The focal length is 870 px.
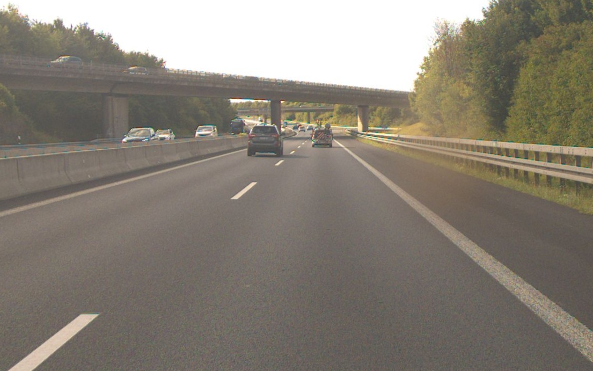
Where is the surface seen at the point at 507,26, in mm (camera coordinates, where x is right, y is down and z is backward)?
(10850, -7804, -43778)

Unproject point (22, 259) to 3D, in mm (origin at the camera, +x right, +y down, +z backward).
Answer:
(-3247, 830, -10534)

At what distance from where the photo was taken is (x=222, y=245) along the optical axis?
38.3 ft

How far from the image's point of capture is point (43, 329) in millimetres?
6785

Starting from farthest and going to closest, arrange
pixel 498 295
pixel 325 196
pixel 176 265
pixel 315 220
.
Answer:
pixel 325 196 > pixel 315 220 > pixel 176 265 > pixel 498 295

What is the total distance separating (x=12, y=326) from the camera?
23.4 feet

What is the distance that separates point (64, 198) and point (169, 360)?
13896mm

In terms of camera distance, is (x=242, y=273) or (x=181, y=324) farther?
(x=242, y=273)

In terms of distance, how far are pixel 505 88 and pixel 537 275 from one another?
3574 centimetres

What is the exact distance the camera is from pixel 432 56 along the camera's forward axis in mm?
71592

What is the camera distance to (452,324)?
6.98 meters

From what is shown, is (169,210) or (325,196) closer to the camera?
(169,210)

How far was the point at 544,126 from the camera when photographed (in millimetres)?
36613

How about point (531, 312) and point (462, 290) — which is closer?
point (531, 312)

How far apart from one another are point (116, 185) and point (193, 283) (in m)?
15.0

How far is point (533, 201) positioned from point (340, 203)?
4.35 metres

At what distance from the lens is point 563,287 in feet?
28.4

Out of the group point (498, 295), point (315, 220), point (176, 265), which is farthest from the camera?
point (315, 220)

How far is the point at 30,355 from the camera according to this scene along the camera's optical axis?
6018mm

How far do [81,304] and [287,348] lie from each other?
2364mm

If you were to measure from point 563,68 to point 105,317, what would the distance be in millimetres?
29048

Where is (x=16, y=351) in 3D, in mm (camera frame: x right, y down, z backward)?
(-1920, 1085, -6155)

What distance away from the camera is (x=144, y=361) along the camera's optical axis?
597cm
